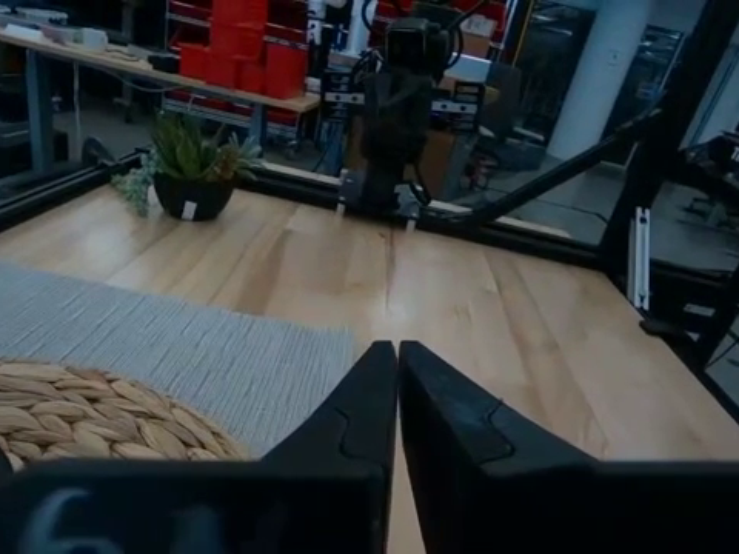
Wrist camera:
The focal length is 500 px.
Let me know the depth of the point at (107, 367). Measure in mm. 343 millimetres
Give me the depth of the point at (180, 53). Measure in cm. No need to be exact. 214 centimetres
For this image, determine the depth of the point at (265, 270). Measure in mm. 531 millimetres
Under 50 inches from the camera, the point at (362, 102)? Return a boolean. True
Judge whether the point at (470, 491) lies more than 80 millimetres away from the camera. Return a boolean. False
